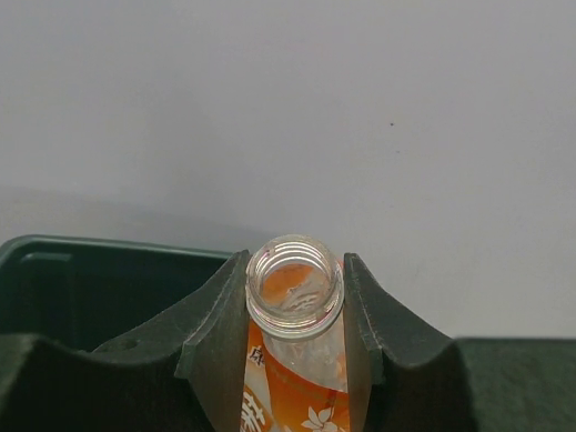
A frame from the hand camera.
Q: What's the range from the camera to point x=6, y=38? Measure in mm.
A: approximately 389 mm
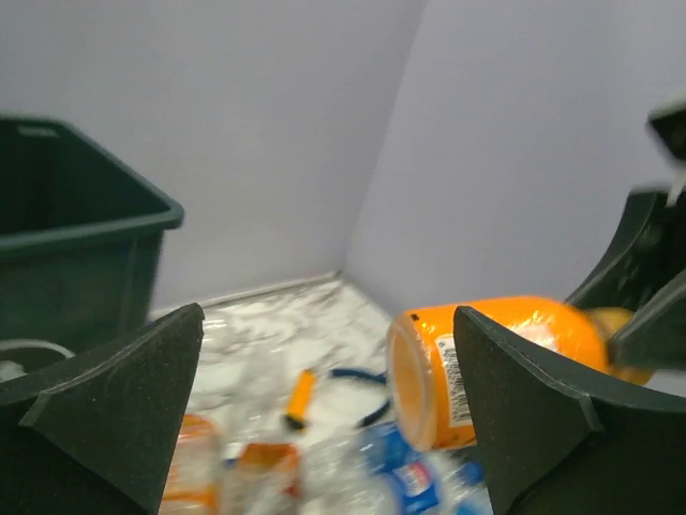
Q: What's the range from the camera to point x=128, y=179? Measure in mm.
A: approximately 417 mm
